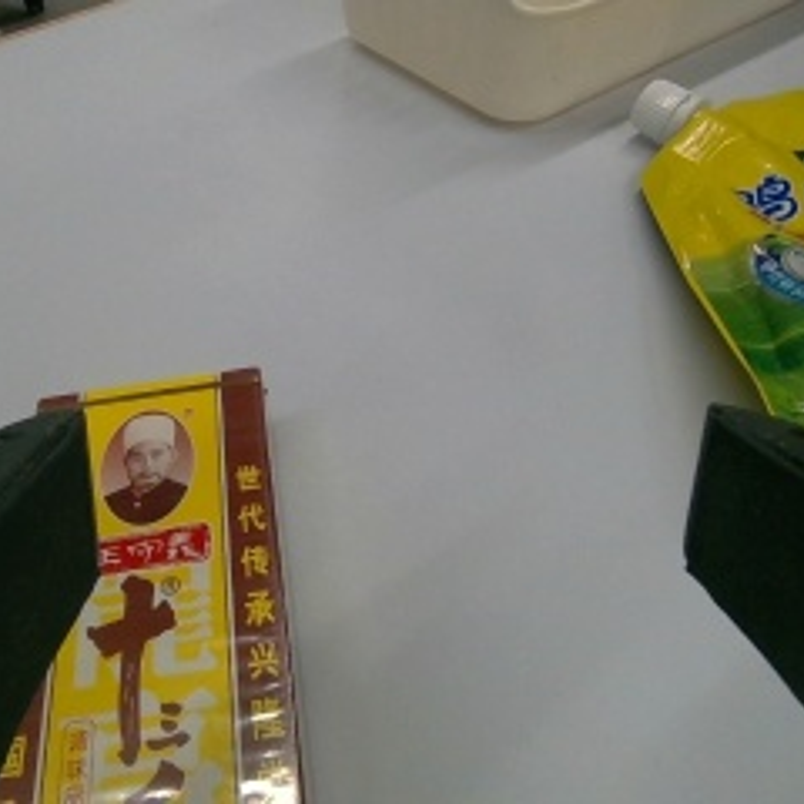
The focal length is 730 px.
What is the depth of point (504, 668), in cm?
15.9
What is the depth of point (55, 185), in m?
0.297
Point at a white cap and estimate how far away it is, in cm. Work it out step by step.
Pixel: (661, 108)
Opposite edges: (644, 88), (682, 126)
Apparent span = √((682 - 644)² + (126 - 88)²) = 54 px
Real span ≈ 2.1 cm
Depth = focal length × real span / apparent span = 730 × 2.1 / 54 = 28.4 cm
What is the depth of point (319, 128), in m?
0.309
